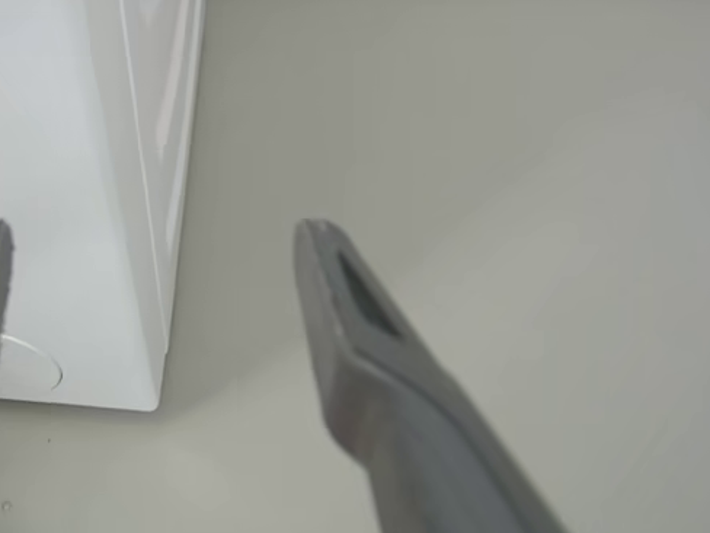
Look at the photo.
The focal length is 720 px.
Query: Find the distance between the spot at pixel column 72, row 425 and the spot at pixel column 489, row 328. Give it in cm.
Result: Around 31.1 cm.
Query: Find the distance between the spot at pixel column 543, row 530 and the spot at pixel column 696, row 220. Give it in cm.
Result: Around 63.8 cm.
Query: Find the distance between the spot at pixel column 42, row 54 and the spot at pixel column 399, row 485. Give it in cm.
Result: Around 19.4 cm.
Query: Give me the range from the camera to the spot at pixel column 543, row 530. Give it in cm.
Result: I'd estimate 7.6 cm.
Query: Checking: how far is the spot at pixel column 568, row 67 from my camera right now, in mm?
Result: The camera is 758 mm from the spot at pixel column 568, row 67.
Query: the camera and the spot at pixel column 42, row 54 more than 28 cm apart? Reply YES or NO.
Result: NO
